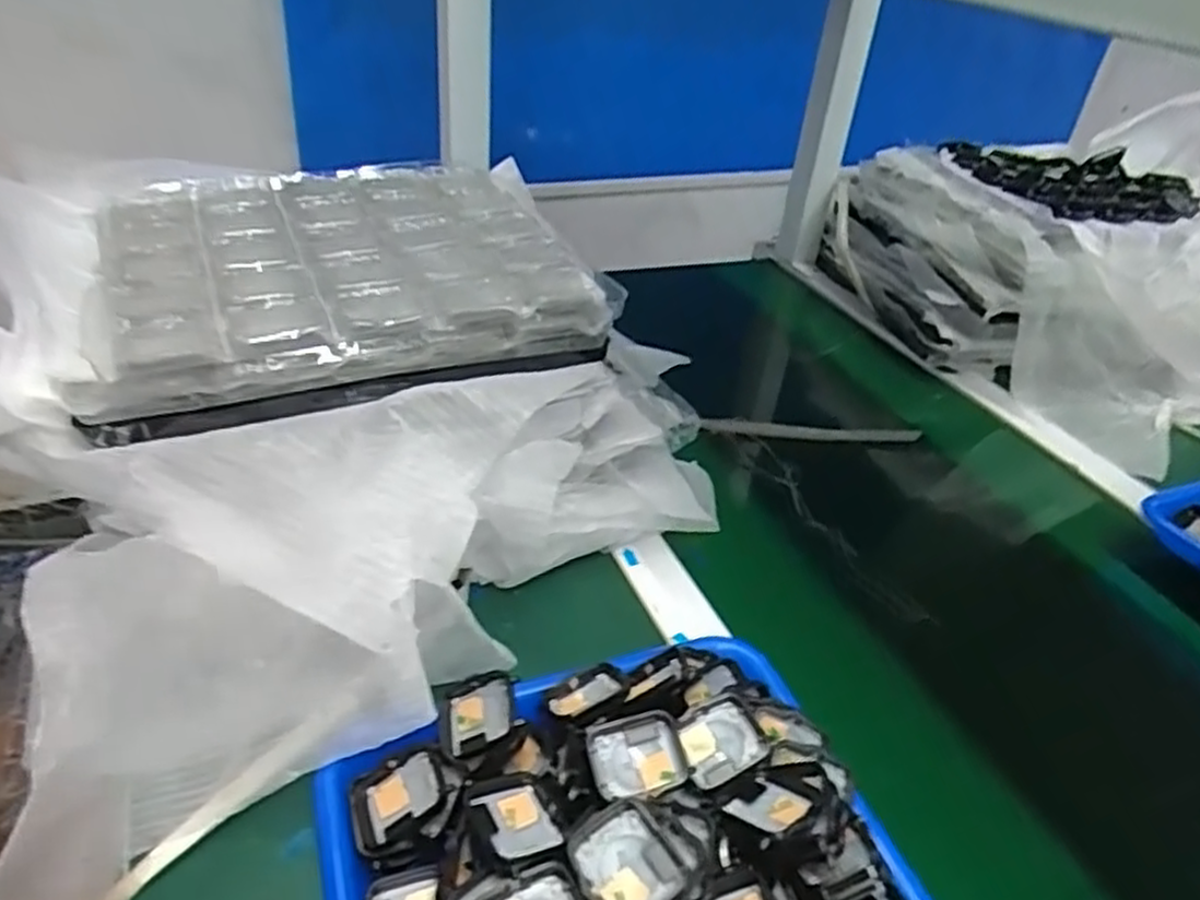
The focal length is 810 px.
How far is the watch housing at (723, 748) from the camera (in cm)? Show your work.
Edges: (690, 777), (763, 735)
Physical span ≈ 4.1 cm
Apparent span = sqrt((763 - 690)^2 + (777 - 735)^2) = 84 px
Distance = focal length * physical span / apparent span = 810 * 4.1 / 84 = 39.5 cm
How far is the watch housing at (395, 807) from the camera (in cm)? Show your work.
Edges: (429, 750), (367, 859)
Physical span ≈ 6.0 cm
Apparent span = sqrt((429 - 367)^2 + (859 - 750)^2) = 125 px
Distance = focal length * physical span / apparent span = 810 * 6.0 / 125 = 38.9 cm
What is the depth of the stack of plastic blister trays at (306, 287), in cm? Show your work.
Edges: (63, 389), (605, 290)
Physical span ≈ 37.9 cm
Apparent span = sqrt((605 - 63)^2 + (389 - 290)^2) = 551 px
Distance = focal length * physical span / apparent span = 810 * 37.9 / 551 = 55.7 cm
